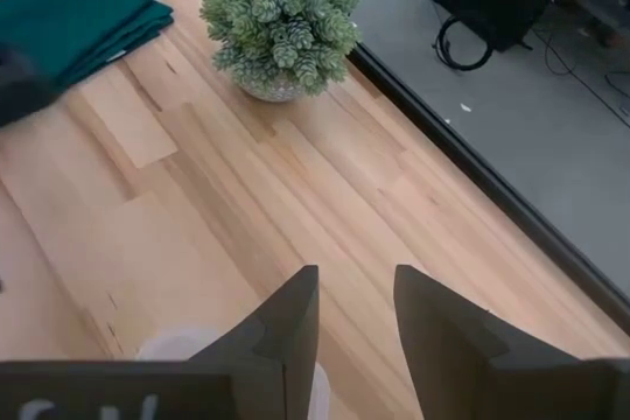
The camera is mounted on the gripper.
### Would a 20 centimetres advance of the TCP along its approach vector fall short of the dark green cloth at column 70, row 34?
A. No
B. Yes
B

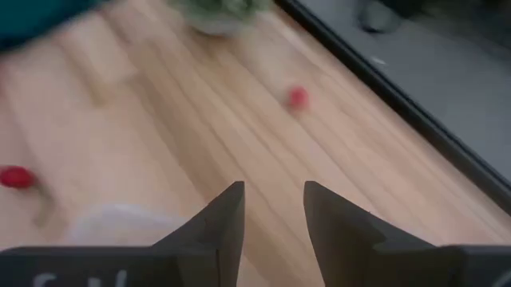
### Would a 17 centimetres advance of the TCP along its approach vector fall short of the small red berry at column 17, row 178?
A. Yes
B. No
B

